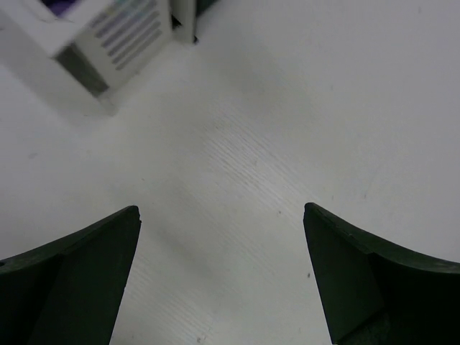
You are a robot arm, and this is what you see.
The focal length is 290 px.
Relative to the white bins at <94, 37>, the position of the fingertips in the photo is lower.
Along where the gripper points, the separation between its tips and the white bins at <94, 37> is 9.6 cm.
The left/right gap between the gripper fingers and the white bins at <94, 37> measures 7.9 cm left.
